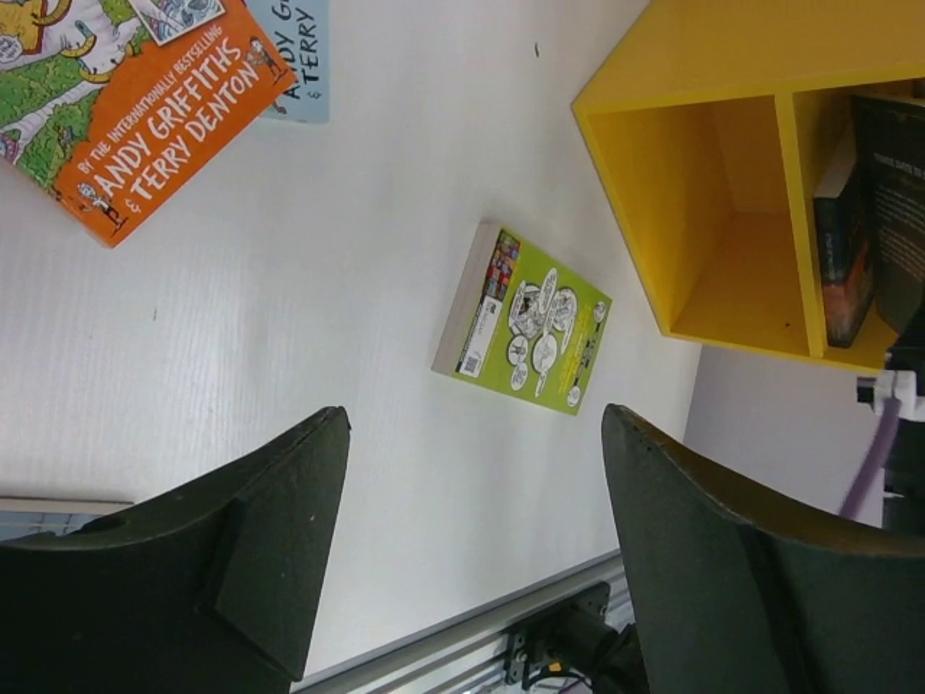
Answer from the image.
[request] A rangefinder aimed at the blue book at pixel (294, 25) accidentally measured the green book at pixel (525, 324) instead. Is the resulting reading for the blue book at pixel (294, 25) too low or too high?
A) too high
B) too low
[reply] A) too high
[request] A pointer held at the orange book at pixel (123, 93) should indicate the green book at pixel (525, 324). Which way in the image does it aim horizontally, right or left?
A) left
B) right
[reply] B) right
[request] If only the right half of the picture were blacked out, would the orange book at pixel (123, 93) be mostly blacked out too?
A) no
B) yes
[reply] A) no
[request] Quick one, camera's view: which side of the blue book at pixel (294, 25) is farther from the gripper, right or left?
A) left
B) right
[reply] A) left
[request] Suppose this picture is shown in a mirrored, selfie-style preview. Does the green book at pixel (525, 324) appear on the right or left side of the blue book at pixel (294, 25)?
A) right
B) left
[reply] B) left
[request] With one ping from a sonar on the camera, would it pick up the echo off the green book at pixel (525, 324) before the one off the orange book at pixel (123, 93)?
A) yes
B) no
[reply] B) no
